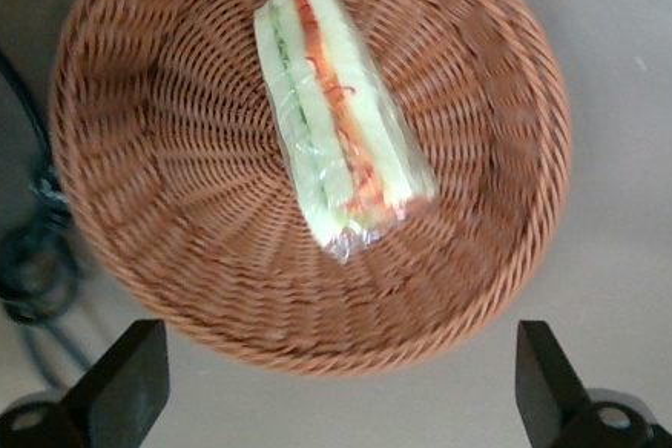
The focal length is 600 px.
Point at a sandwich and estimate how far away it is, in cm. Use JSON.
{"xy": [342, 115], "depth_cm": 27.5}
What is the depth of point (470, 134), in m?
0.361
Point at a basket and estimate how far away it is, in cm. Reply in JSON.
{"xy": [174, 207], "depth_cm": 39.6}
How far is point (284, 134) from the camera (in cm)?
28.8
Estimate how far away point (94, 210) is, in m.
0.358
